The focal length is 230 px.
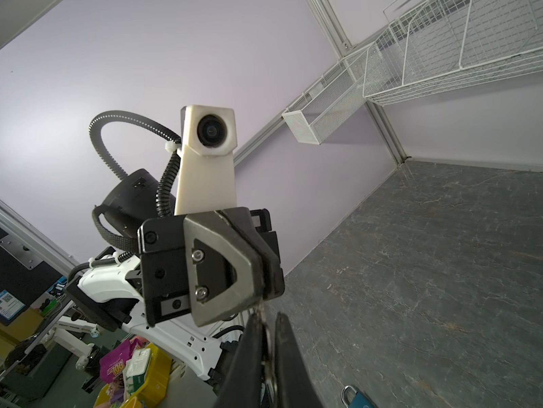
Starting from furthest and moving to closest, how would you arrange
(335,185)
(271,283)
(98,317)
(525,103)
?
(335,185), (525,103), (98,317), (271,283)

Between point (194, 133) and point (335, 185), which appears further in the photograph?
point (335, 185)

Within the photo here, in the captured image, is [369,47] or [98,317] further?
[369,47]

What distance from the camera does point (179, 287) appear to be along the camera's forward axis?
0.517 feet

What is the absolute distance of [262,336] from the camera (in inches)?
3.13

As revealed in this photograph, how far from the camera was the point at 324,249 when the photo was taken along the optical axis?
750mm

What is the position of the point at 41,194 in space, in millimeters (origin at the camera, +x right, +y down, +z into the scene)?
(-623, -25, 604)

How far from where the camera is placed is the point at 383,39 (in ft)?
1.931

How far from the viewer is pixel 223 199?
0.552 feet

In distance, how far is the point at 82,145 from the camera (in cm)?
60.4

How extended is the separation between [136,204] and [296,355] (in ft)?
0.651

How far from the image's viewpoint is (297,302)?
2.169 feet

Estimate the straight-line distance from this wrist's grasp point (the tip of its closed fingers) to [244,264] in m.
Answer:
0.025

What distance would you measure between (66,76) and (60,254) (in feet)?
1.486

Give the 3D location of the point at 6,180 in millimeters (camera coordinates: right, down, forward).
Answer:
(-691, -59, 579)

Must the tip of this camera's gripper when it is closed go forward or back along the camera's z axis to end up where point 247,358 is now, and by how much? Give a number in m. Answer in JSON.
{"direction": "back", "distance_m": 0.026}

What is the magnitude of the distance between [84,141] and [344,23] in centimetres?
80.4

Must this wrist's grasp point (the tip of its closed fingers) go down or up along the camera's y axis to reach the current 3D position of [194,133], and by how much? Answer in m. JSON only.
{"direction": "up", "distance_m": 0.093}

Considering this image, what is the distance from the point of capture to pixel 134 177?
0.216m

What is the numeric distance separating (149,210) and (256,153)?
54.1cm

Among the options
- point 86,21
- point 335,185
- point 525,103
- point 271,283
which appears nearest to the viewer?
point 271,283

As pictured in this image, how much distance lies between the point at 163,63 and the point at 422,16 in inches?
25.00

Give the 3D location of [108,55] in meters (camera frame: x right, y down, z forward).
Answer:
(-0.430, -0.366, 0.580)

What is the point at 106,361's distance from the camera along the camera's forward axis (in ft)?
2.581

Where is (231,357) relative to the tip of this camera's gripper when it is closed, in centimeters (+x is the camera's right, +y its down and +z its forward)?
(-7.8, 24.4, 37.6)

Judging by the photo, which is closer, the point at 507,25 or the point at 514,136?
the point at 507,25

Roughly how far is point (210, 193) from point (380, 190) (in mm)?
741
